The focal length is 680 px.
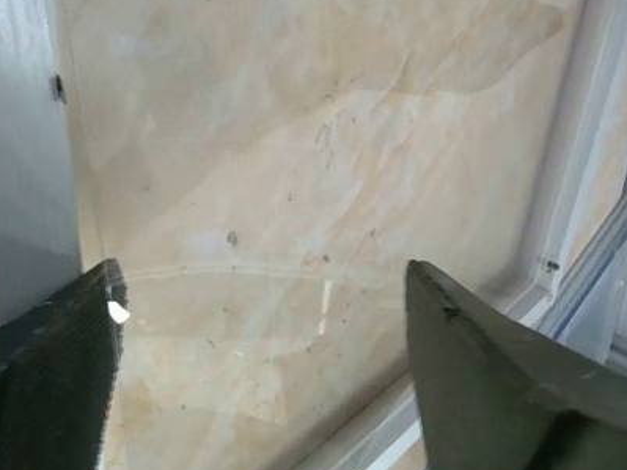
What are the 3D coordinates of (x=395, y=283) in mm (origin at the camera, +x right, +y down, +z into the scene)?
(36, 21, 310)

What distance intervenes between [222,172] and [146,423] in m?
0.08

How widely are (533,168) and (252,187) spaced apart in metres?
0.24

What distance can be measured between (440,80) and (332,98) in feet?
0.23

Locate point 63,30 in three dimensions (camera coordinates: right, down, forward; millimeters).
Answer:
(-51, -42, 133)

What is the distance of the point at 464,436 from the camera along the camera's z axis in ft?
0.35

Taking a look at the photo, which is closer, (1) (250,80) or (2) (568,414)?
(2) (568,414)

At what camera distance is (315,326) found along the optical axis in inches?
10.52

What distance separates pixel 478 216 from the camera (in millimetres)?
355

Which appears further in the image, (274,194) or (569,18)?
(569,18)

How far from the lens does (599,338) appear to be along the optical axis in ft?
2.48

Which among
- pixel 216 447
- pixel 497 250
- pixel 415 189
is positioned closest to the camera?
pixel 216 447

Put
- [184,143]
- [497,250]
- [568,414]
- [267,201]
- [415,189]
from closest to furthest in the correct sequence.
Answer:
[568,414] < [184,143] < [267,201] < [415,189] < [497,250]

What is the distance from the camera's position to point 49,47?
0.337 ft

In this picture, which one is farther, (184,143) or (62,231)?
(184,143)

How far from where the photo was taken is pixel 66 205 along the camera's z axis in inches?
4.67

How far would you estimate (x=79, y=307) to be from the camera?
0.11m

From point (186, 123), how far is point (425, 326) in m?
0.08

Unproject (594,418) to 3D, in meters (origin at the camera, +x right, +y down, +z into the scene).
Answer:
(0.027, 0.018, 0.069)

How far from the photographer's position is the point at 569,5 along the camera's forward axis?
335mm

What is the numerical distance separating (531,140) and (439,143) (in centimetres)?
10.8

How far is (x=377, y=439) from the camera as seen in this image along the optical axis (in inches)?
12.66

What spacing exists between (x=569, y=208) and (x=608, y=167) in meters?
0.15
